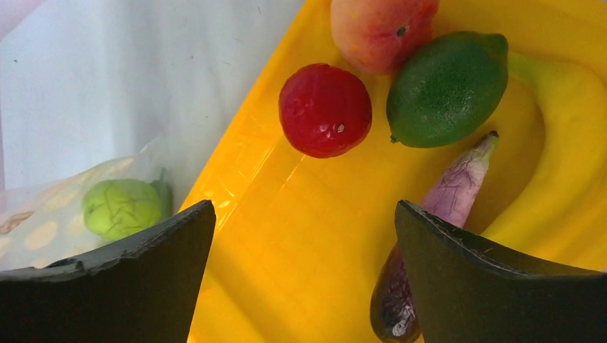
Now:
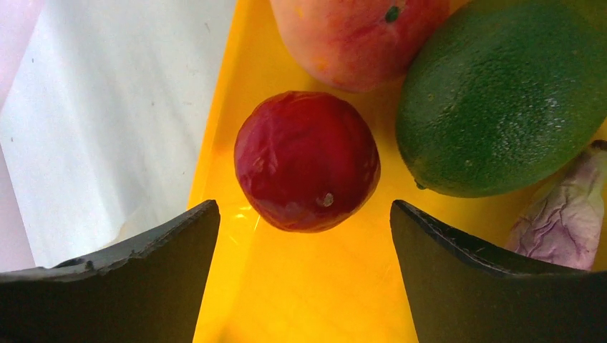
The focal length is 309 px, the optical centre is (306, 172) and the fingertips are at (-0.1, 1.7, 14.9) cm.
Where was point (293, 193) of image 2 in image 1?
[320, 119]
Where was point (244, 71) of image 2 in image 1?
[297, 44]
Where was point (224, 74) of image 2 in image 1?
[284, 43]
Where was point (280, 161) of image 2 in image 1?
[317, 98]
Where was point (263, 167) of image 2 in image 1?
[304, 101]
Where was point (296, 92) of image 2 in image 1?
[329, 65]
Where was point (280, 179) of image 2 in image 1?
[314, 110]
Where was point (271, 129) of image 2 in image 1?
[315, 79]
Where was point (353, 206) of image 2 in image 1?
[351, 142]
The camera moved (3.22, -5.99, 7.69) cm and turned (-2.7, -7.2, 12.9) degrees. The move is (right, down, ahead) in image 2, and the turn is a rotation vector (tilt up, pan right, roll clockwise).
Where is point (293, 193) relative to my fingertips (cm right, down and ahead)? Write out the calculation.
Match in image 1: (320, 119)
Lens distortion: small
Corrected for the turn = (320, 119) rotated by (2.7, 7.2, -12.9) degrees = (345, 97)
Parallax in y = 97 - 193 = -96 px
Pixels from centre = 97 - 172 = -75 px
Depth = (focal length * move down - pixels from centre * move ahead) / parallax = (309 * (-5.99) - (-75) * 7.69) / (-96) = (-1850.91 - (-576.75)) / (-96) = -1274.16 / (-96) = 13.3 cm
Right of the camera = (x - centre x) * depth / focal length = (293 - 306) * 13.3 / 309 = -0.6 cm
Down from the camera = (y - centre y) * depth / focal length = (193 - 172) * 13.3 / 309 = 0.9 cm
Offset = (right, down, depth) - fingertips = (-0.6, 0.9, 13.3) - (-0.1, 1.7, 14.9) = (-0.5, -0.8, -1.6) cm
Between the fingers? no
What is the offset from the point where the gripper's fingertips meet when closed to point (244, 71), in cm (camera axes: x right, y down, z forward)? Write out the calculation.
Match in image 1: (297, 44)
Lens distortion: small
Corrected for the turn = (297, 44) rotated by (2.7, 7.2, -12.9) degrees = (305, 28)
Parallax in x = 305 - 244 = 61 px
Pixels from centre = 305 - 306 = -1 px
Depth = (focal length * move right - pixels from centre * move ahead) / parallax = (309 * 3.22 - (-1) * 7.69) / 61 = (994.98 - (-7.69)) / 61 = 1002.67 / 61 = 16.4 cm
Right of the camera = (x - centre x) * depth / focal length = (244 - 306) * 16.4 / 309 = -3.3 cm
Down from the camera = (y - centre y) * depth / focal length = (71 - 172) * 16.4 / 309 = -5.4 cm
Offset = (right, down, depth) - fingertips = (-3.3, -5.4, 16.4) - (-0.1, 1.7, 14.9) = (-3.2, -7.1, 1.5) cm
Between the fingers? no
